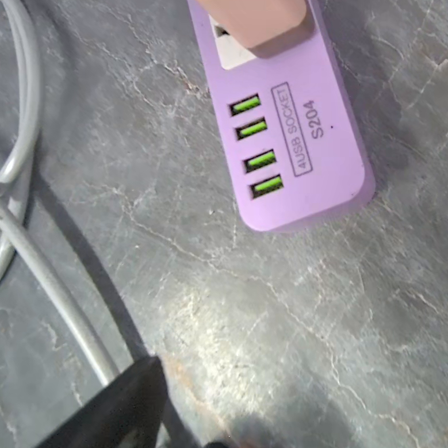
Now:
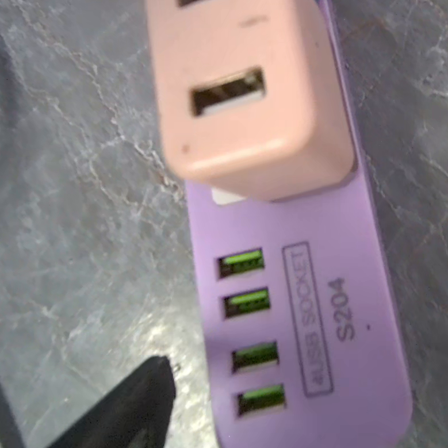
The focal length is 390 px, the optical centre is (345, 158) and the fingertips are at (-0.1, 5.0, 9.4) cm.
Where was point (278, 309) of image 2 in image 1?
[272, 128]
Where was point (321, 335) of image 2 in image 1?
[301, 137]
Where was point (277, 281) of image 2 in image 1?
[270, 111]
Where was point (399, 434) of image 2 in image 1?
[359, 188]
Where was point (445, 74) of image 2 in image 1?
out of view
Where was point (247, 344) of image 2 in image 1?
[254, 154]
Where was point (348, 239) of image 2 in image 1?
[314, 74]
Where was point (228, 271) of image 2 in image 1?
[237, 112]
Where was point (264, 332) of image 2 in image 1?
[264, 144]
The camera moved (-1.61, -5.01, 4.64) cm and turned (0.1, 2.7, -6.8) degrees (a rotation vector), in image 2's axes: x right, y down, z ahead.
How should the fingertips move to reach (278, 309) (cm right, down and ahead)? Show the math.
Same point in image 1: (272, 128)
Lens distortion: small
Without the rotation = (272, 128) rotated by (-0.1, -2.7, 6.8) degrees = (257, 119)
Shift in y = 119 - 309 = -190 px
Pixels from centre = 119 - 158 = -39 px
Depth = (focal length * move down - pixels from centre * move ahead) / shift = (390 * (-5.01) - (-39) * 4.64) / (-190) = (-1953.9 - (-180.96)) / (-190) = -1772.94 / (-190) = 9.3 cm
Right of the camera ~ -1.6 cm
Down from the camera ~ 3.4 cm
Offset = (right, down, depth) - fingertips = (-1.6, 3.4, 9.3) - (-0.1, 5.0, 9.4) = (-1.5, -1.6, -0.1) cm
Would closing now pinch that exact spot? maybe
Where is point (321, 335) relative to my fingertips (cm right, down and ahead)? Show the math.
Same point in image 1: (301, 137)
Lens distortion: small
Without the rotation = (301, 137) rotated by (-0.1, -2.7, 6.8) degrees = (285, 131)
Shift in y = 131 - 335 = -204 px
Pixels from centre = 131 - 158 = -27 px
Depth = (focal length * move down - pixels from centre * move ahead) / shift = (390 * (-5.01) - (-27) * 4.64) / (-204) = (-1953.9 - (-125.28)) / (-204) = -1828.62 / (-204) = 9.0 cm
Right of the camera ~ -0.6 cm
Down from the camera ~ 3.8 cm
Offset = (right, down, depth) - fingertips = (-0.6, 3.8, 9.0) - (-0.1, 5.0, 9.4) = (-0.5, -1.2, -0.4) cm
Would closing now pinch that exact spot? maybe
